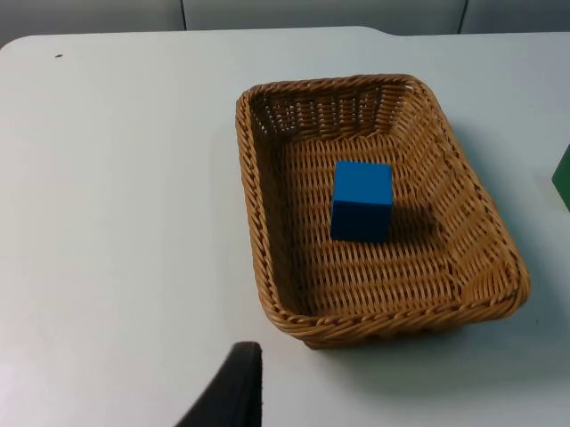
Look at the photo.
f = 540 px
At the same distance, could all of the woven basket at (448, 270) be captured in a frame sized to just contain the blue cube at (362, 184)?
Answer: no
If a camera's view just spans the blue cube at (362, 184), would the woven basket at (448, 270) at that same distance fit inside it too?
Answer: no
